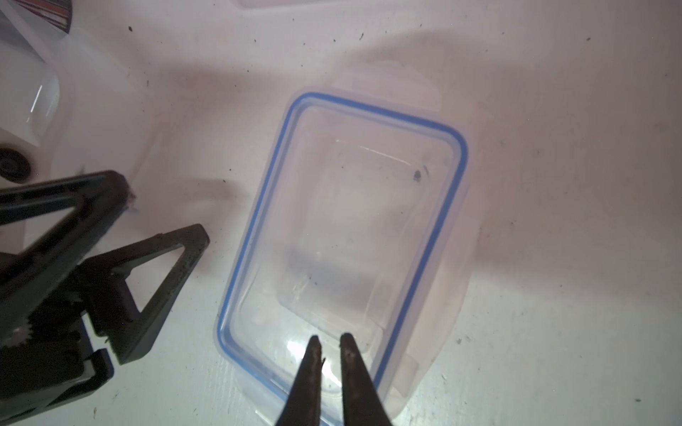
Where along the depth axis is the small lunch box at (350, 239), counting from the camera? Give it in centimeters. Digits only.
16.1
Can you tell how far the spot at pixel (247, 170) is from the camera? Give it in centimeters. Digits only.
18.9
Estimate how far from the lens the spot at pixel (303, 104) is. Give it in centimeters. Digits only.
17.5
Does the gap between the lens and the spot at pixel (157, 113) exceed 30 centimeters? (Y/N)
N.
